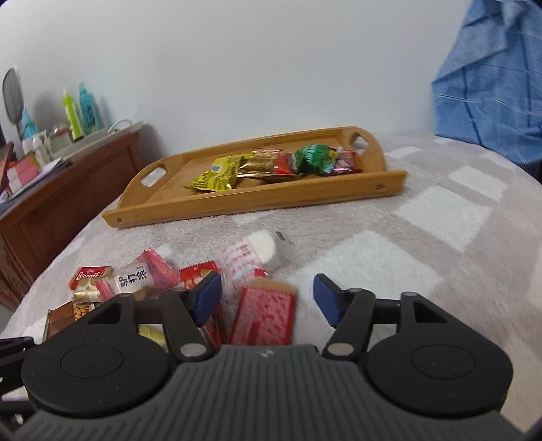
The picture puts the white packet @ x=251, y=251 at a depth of 18.9 centimeters.
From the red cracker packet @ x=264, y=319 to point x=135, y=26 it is 80.5 centimeters.
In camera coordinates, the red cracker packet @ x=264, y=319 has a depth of 14.3 centimeters.
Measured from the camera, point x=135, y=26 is 50.2 centimeters away.
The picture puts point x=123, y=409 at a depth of 3.3 centimeters.
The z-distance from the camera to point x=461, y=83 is 44.1 centimeters.
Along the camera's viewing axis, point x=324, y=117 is 59.6 centimeters out.
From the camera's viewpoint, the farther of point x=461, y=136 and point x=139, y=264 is point x=461, y=136.
